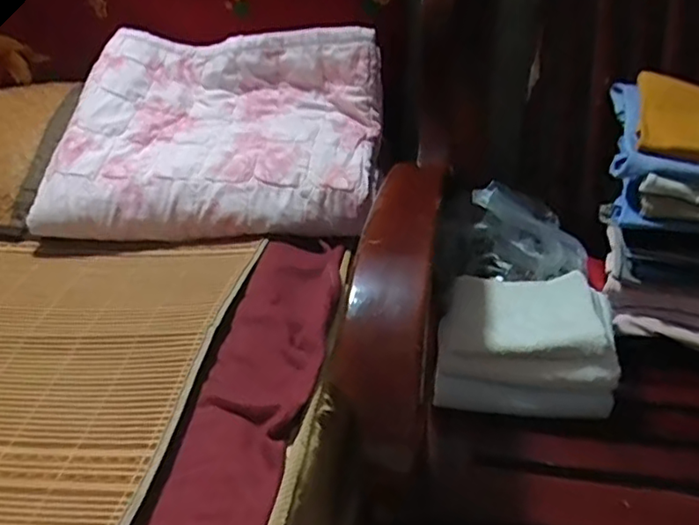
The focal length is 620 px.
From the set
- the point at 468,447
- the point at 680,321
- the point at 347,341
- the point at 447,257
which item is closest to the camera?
the point at 347,341

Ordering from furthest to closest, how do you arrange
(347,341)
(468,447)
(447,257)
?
(447,257) > (468,447) > (347,341)

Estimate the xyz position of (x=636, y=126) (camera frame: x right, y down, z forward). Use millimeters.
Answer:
(356, -169, 765)

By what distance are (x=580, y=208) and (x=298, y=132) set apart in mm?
453

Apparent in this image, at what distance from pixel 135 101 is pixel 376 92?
13.84 inches

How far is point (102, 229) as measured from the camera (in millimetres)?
801

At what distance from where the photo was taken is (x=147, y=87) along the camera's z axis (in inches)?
35.86

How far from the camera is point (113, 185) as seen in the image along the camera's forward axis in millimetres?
800

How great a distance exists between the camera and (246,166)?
794 millimetres

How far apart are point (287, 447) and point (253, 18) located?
679 mm

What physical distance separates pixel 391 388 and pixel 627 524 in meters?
0.298

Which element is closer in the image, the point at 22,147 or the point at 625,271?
the point at 625,271

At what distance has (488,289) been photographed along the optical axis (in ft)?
2.558

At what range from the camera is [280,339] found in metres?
0.645

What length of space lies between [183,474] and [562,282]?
1.585 feet

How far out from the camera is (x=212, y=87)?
93.9cm

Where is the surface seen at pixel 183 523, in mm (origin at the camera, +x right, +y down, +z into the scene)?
(-130, 204, 483)

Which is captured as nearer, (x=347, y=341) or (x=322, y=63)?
(x=347, y=341)

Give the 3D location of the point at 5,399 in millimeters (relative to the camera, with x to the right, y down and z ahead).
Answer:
(-340, 136, 611)

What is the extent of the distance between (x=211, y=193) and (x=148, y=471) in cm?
38.4

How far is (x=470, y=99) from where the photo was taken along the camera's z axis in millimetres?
1003

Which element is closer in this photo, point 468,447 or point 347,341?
point 347,341

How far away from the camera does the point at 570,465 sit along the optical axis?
0.639 m
